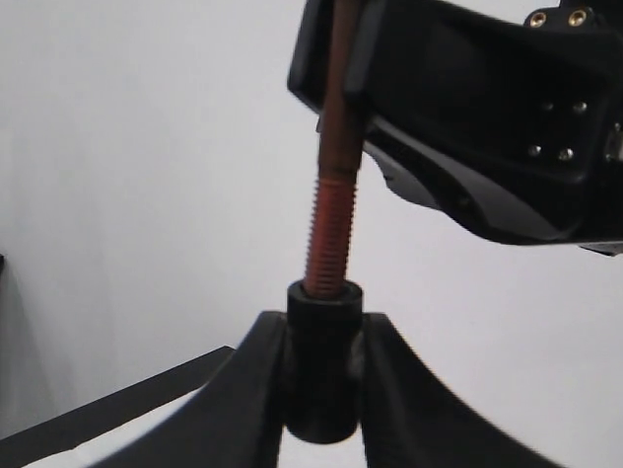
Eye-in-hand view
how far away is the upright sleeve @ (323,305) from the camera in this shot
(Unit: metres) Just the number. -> 0.101
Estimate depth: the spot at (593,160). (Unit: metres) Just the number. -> 0.114
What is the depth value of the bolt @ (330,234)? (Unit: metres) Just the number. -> 0.101
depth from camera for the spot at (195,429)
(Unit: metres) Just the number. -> 0.071
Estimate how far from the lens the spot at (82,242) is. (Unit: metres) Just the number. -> 1.075
